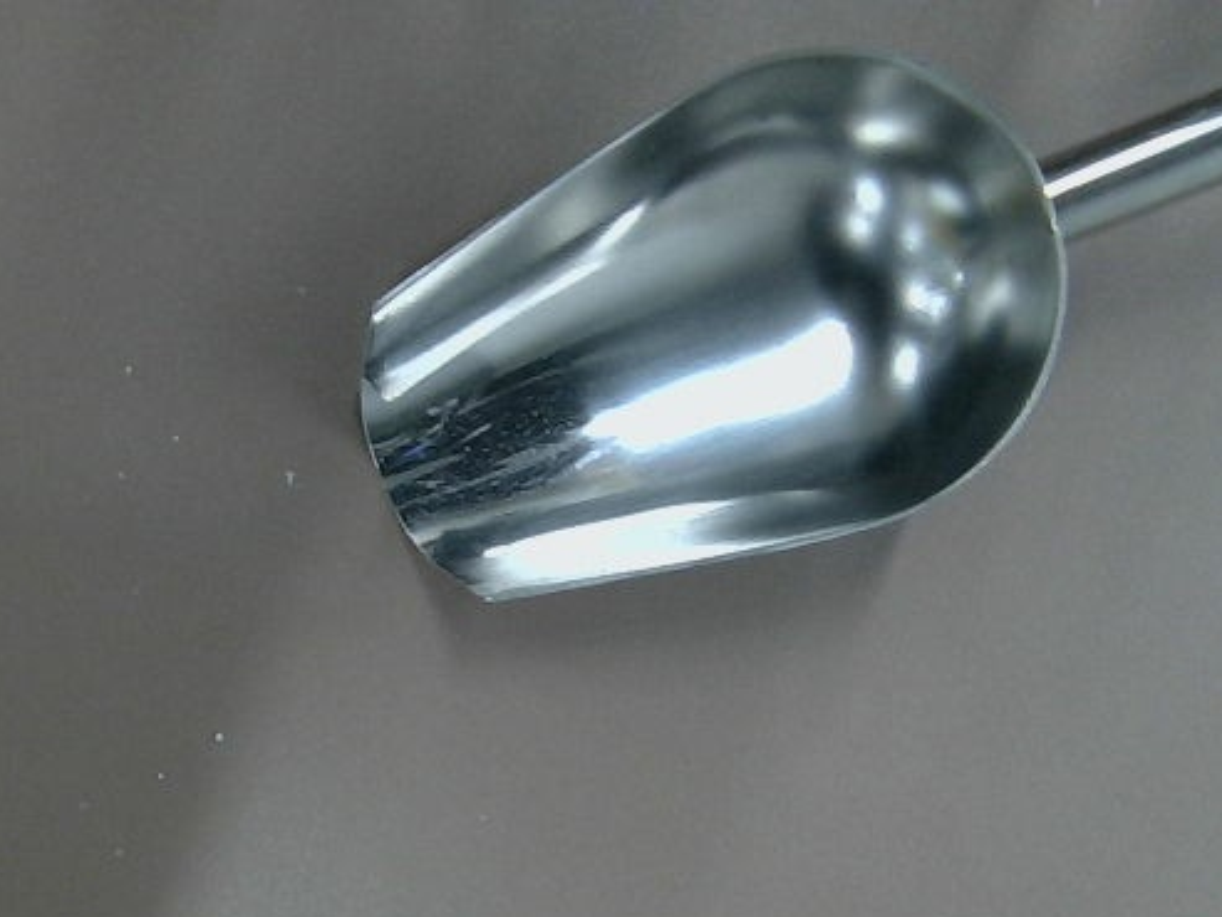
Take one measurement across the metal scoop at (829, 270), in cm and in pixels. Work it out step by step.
Actual size ≈ 9.6 cm
Opposite edges: (724, 78), (949, 486)
Size in the image = √((949 - 724)² + (486 - 78)²) = 466 px
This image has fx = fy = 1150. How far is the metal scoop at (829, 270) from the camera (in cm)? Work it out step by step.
Depth = focal length · actual size / size in the image = 1150 · 9.6 / 466 = 23.7 cm
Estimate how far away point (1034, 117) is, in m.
0.28
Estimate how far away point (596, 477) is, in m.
0.26
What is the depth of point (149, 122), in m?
0.26
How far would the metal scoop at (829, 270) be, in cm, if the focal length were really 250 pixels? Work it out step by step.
Depth = focal length · actual size / size in the image = 250 · 9.6 / 466 = 5.2 cm
